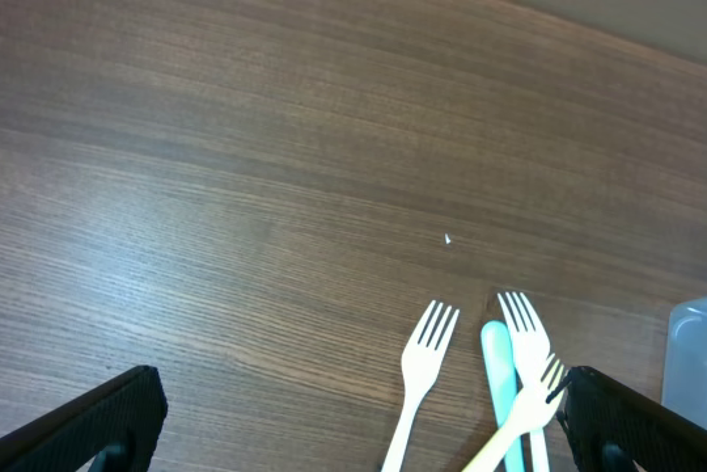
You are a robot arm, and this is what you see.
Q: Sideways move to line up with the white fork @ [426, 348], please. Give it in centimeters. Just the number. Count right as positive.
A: +4.1
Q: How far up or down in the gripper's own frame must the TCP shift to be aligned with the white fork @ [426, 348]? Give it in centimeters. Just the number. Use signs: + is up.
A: -12.3
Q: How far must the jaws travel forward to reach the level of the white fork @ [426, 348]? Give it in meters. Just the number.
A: 0.156
